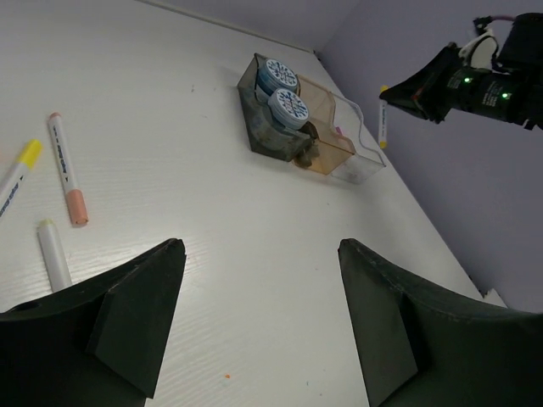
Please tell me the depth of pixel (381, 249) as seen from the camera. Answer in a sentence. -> As far as I can tell, pixel (381, 249) is 54.5 centimeters from the camera.
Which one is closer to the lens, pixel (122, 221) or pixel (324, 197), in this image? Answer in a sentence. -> Between pixel (324, 197) and pixel (122, 221), the nearer to the camera turns out to be pixel (122, 221).
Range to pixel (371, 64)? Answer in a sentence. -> In this image, the depth of pixel (371, 64) is roughly 82.0 centimeters.
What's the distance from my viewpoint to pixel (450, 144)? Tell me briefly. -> The distance from the camera to pixel (450, 144) is 72.0 centimeters.
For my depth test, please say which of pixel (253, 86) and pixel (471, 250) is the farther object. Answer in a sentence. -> Of pixel (253, 86) and pixel (471, 250), the one with the larger depth is pixel (471, 250).
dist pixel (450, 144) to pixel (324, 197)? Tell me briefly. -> Going straight from pixel (450, 144) to pixel (324, 197) covers 38.1 centimeters.
